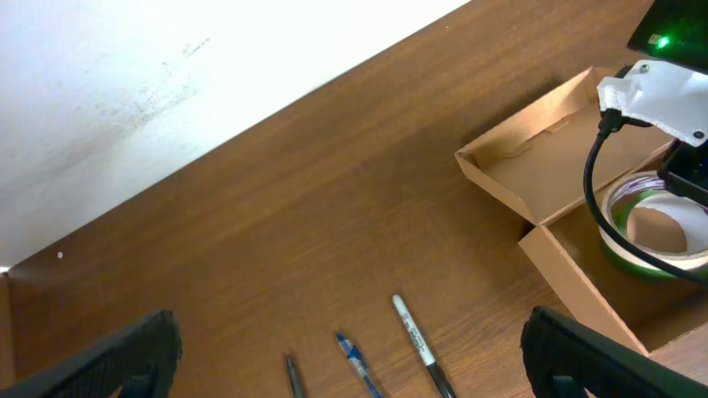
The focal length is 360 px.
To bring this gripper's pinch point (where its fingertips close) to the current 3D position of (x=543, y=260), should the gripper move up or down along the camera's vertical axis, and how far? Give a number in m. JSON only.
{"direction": "down", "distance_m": 0.031}

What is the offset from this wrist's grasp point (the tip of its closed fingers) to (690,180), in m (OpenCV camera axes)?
(0.232, -0.047, 0.149)

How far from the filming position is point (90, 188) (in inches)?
20.94

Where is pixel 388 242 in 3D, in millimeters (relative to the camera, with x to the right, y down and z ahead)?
(44, 56, 468)

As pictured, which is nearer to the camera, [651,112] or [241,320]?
[651,112]

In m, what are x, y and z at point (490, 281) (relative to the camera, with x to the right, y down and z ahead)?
(0.161, 0.097, 0.426)

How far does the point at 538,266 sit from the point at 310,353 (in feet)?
0.96

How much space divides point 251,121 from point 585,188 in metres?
0.46

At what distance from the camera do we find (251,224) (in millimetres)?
523

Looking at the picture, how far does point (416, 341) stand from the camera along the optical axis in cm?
42.3

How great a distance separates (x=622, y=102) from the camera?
10.77 inches

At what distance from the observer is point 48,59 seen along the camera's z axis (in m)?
0.35

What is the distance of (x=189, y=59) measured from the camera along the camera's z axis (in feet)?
1.38

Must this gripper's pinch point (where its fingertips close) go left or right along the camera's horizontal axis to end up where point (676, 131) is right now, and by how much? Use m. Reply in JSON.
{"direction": "right", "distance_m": 0.226}

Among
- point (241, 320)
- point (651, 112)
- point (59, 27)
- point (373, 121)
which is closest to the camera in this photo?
point (651, 112)

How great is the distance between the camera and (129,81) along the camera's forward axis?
1.350 feet

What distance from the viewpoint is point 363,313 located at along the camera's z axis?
0.45 metres

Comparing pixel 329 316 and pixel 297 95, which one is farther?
pixel 297 95

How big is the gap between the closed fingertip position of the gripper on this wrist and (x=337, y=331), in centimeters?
38.1

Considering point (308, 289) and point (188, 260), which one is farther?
point (188, 260)

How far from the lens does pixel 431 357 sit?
0.41 m

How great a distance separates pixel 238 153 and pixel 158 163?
12.1 centimetres

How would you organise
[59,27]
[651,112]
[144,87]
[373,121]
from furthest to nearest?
[373,121], [144,87], [59,27], [651,112]

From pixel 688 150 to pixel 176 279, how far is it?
0.59 m

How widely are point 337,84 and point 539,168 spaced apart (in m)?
0.32

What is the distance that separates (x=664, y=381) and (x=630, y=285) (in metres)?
0.42

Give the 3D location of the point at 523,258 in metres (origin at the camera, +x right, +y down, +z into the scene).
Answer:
(0.200, 0.070, 0.425)
